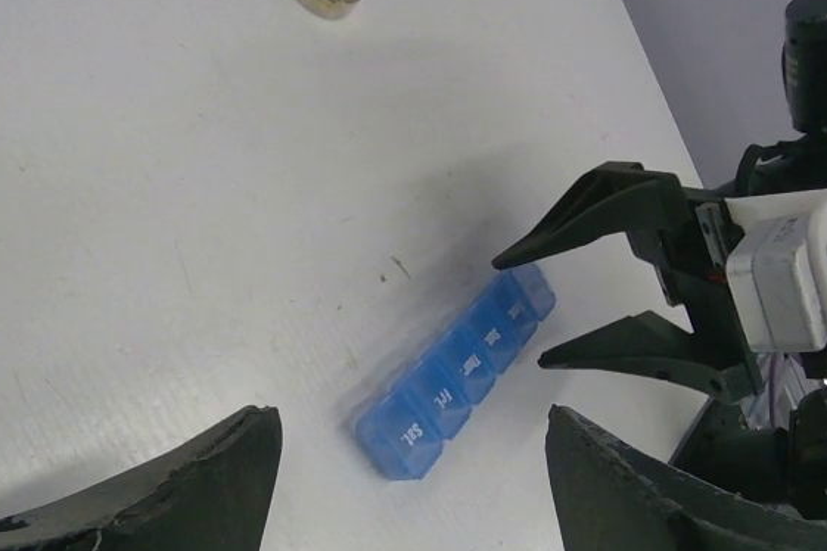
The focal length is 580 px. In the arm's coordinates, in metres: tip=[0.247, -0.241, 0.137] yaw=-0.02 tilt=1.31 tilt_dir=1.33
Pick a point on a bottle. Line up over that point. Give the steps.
Bottle: at (330, 11)
Going straight down, the gripper lands at: (226, 470)
Gap right in the image ≈ 0.022 m
Gap up in the image ≈ 0.258 m
Image right, in the arm's axes = (cos(yaw), sin(yaw)) = (cos(-0.02), sin(-0.02)) = (1.000, -0.020)
Image up, in the arm's axes = (-sin(yaw), cos(yaw)) = (0.020, 1.000)
Move = gap right × image right + gap up × image up = 0.022 × (1.000, -0.020) + 0.258 × (0.020, 1.000) = (0.027, 0.258) m
Goal = tip + move = (0.247, -0.241) + (0.027, 0.258) = (0.274, 0.017) m
Distance to move = √(0.027² + 0.258²) = 0.259 m
Already lined up (within 0.02 m)? 0.259 ≥ 0.02, so no
